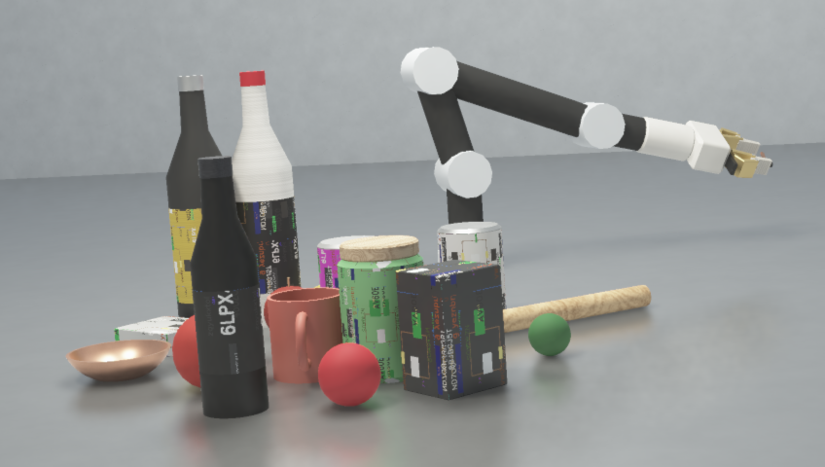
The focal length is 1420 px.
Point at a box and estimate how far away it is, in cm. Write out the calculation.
Location: (451, 328)
Opposite edges: (447, 261), (456, 398)
Size in the image = sqrt((456 - 447)^2 + (398 - 261)^2) = 137 px
True size ≈ 12.7 cm
Depth = focal length * true size / size in the image = 1420 * 12.7 / 137 = 131.6 cm
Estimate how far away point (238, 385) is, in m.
1.26
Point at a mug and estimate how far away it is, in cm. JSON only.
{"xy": [303, 332], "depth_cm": 134.0}
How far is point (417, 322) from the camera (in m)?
1.29
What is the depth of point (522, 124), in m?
3.91
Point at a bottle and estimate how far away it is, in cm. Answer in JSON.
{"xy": [265, 192], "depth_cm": 166.2}
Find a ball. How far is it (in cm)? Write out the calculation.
Location: (349, 375)
Opposite edges: (327, 352), (371, 396)
Size in the image = sqrt((371 - 327)^2 + (396 - 352)^2) = 62 px
True size ≈ 5.5 cm
Depth = focal length * true size / size in the image = 1420 * 5.5 / 62 = 126.0 cm
